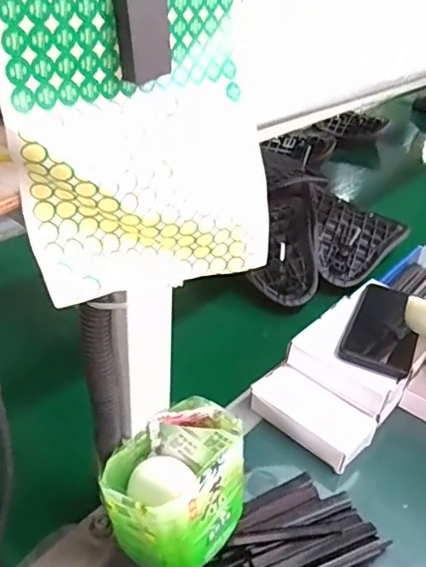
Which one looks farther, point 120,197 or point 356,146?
point 356,146

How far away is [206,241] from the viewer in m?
0.334

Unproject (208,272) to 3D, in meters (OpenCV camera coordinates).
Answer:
(-0.003, -0.007, 0.351)

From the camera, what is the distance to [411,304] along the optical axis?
1.972 ft

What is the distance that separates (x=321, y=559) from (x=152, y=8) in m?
0.430

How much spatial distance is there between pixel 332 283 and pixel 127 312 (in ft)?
1.762

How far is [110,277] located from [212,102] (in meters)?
0.115

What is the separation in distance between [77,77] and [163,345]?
199mm

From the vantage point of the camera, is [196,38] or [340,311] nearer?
[196,38]

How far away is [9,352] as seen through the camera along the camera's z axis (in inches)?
35.02

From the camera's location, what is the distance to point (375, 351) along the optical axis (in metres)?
1.030

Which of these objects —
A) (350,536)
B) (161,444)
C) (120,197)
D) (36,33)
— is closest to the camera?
(36,33)

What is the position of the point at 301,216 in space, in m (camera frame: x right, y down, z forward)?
(0.146, -0.110, 0.918)

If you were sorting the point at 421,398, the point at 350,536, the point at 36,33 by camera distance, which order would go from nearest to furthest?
the point at 36,33 < the point at 350,536 < the point at 421,398

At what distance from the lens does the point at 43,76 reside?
244 millimetres

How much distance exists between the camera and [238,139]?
1.076 feet

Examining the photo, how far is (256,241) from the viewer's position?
351mm

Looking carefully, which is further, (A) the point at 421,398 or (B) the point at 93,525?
(A) the point at 421,398

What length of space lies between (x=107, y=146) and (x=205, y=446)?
24.1cm

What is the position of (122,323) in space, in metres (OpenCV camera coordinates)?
(-0.059, 0.027, 0.359)

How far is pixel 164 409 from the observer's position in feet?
1.414

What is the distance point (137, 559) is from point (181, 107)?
1.067 feet

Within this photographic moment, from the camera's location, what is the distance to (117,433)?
413mm
